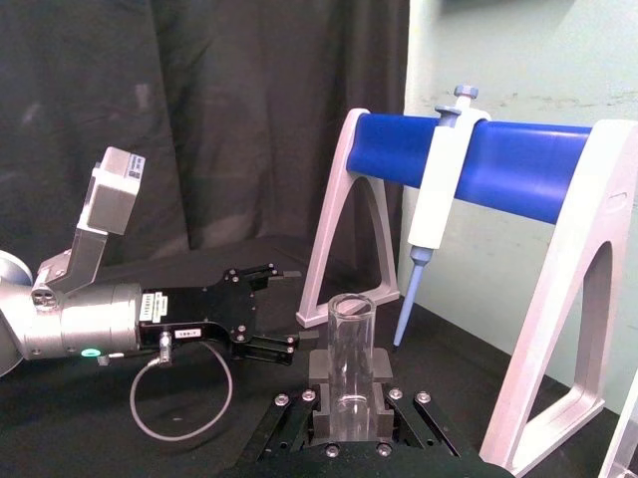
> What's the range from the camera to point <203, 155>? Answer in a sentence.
The distance between the camera and point <203, 155> comes out to 715 millimeters.
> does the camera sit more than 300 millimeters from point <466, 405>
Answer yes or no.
yes
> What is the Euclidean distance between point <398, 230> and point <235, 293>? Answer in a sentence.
Measured in 3D, the distance from point <398, 230> to point <235, 293> is 712 millimeters.
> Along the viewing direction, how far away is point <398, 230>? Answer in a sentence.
Point <398, 230> appears at a camera distance of 1010 millimeters.
